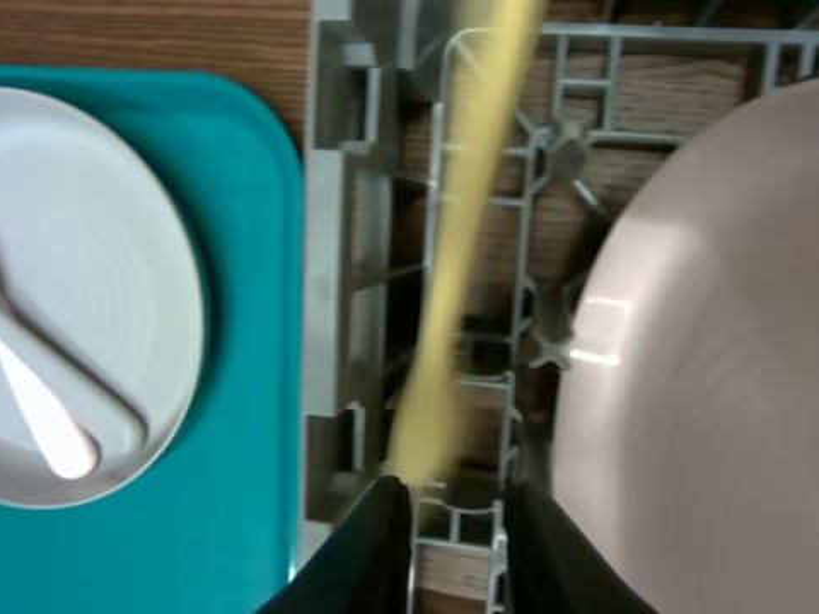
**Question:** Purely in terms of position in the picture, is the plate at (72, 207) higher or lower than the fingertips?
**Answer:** higher

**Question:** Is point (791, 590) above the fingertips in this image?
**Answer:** no

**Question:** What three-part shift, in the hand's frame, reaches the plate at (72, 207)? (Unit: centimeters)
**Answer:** left: 17.6, up: 0.8, forward: 17.4

